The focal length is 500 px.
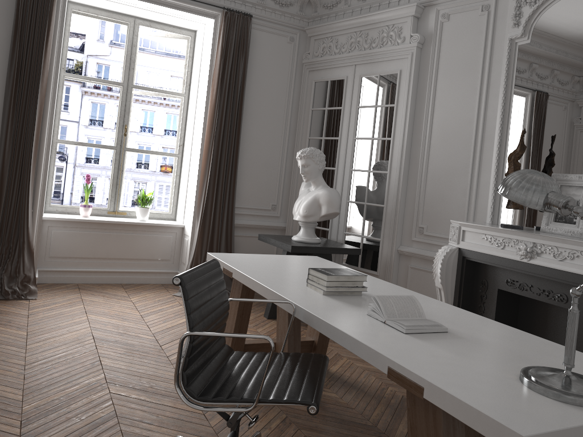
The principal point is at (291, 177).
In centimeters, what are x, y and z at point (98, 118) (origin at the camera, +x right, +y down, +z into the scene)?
(-322, -99, 837)

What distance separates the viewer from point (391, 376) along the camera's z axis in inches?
66.7

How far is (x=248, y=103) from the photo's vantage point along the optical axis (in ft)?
18.9

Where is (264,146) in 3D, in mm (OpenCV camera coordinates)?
(-316, -364, 5875)

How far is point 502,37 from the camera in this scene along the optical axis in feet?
14.0

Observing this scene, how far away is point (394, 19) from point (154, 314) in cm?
363

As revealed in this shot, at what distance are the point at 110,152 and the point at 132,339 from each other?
5.29 m

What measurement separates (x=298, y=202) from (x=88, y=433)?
285cm

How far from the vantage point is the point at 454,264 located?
3906 millimetres

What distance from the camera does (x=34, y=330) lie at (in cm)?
377

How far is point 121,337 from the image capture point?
3.82 meters

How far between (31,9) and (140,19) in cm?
138

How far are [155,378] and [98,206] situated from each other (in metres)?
5.85

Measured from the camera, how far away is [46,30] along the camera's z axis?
4.73 metres

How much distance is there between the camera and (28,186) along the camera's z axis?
15.5 feet

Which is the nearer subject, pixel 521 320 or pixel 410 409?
pixel 410 409

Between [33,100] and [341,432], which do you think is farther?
[33,100]

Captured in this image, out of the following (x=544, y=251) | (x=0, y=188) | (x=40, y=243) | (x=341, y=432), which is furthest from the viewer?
(x=40, y=243)

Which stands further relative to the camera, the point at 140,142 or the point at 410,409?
the point at 140,142

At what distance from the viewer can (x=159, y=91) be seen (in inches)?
235

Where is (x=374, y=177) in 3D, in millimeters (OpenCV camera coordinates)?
(840, 1, 5068)

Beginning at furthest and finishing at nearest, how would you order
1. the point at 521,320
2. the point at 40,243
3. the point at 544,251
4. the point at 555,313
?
1. the point at 40,243
2. the point at 521,320
3. the point at 555,313
4. the point at 544,251

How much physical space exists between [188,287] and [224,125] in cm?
383
